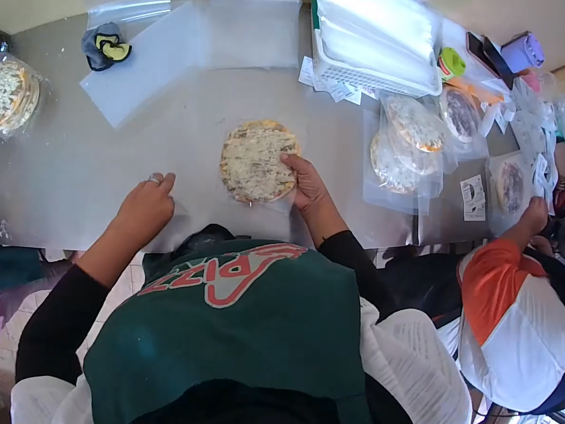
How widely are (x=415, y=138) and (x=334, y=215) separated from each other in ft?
0.88

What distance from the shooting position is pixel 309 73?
593 mm

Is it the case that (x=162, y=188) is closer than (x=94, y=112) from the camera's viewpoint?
Yes

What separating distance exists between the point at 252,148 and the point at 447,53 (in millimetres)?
522

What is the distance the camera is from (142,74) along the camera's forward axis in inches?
20.05

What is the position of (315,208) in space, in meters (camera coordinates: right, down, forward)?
(0.057, -0.006, 0.499)

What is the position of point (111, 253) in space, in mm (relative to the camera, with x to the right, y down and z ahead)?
(-219, 56, 328)

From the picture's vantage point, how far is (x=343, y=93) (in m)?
0.61

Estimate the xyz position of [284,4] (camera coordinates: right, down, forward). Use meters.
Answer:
(0.031, -0.488, 0.569)

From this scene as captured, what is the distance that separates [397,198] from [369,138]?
0.15 m

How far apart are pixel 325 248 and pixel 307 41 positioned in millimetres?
458

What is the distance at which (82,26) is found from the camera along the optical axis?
47.2 cm

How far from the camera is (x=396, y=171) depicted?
60.2 centimetres

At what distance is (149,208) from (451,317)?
0.70m

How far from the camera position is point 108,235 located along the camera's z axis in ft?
1.08

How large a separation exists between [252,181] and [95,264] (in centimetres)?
29.8

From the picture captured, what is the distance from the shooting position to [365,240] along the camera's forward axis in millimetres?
614

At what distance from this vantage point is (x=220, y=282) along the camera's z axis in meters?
0.24

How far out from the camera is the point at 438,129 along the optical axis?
0.59 meters
